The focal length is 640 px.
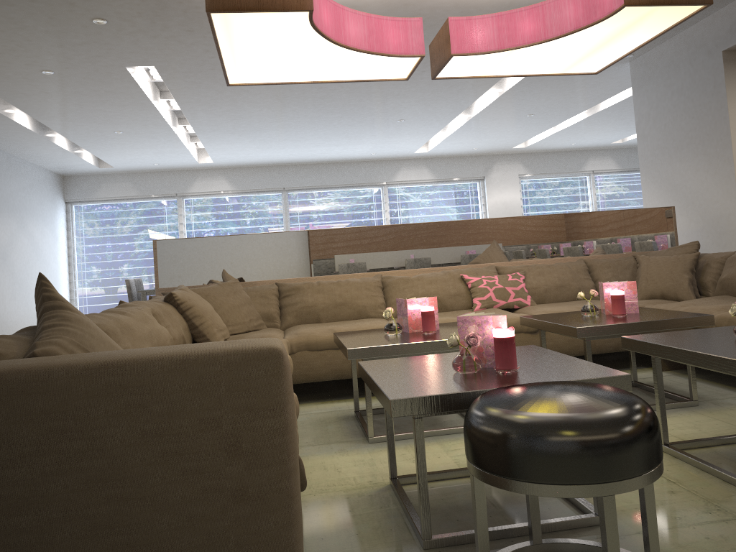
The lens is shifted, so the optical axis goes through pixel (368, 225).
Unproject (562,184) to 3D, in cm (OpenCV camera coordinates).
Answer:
(357, -77, 1168)

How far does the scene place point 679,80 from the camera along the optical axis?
17.8ft

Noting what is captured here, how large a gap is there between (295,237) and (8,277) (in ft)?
17.9

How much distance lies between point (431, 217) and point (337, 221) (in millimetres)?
1695

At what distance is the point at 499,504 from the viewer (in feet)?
6.31

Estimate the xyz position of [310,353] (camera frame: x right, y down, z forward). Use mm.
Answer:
(-312, 696, 3474)

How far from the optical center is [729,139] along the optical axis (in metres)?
4.87

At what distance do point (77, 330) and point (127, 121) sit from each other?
6.12 m

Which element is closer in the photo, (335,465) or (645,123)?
(335,465)

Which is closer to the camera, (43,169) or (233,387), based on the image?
(233,387)

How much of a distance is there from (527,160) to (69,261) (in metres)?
8.01

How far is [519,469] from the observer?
1.26m

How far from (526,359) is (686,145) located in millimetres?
4151

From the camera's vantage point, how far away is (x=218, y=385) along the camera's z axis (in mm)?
1138

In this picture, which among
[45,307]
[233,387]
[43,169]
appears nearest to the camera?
[233,387]

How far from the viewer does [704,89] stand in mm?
5117

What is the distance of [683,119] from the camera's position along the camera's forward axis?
5400mm

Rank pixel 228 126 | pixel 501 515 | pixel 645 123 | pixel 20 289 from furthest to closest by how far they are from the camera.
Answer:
pixel 20 289, pixel 228 126, pixel 645 123, pixel 501 515

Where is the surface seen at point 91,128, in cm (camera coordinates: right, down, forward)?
(-315, -111, 723)

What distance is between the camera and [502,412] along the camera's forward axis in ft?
4.38

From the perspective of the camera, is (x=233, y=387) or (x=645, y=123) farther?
(x=645, y=123)

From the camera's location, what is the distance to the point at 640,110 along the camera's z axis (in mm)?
6028

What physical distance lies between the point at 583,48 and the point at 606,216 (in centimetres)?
146
